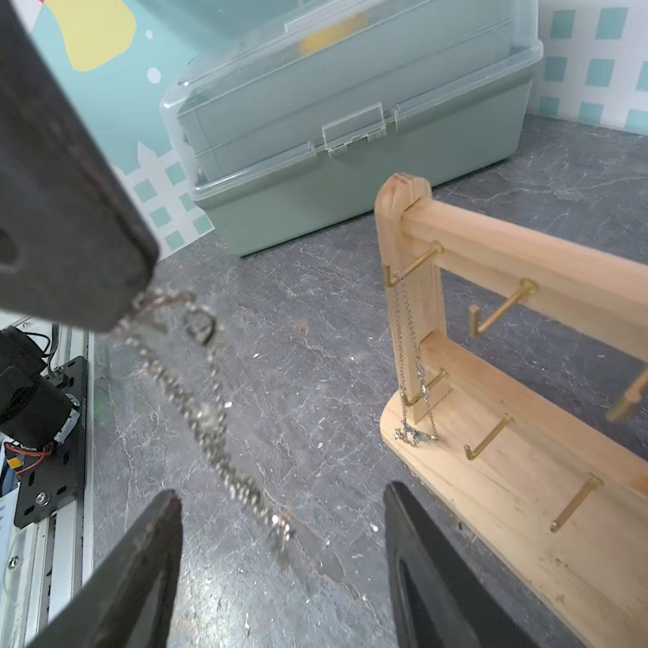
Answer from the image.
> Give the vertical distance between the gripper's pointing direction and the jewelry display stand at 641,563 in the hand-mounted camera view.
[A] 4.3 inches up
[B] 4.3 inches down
B
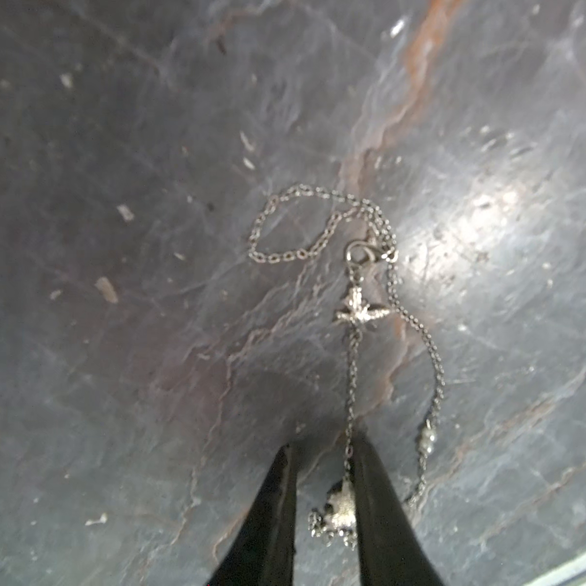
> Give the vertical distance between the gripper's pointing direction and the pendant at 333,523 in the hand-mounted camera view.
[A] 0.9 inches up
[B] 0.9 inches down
B
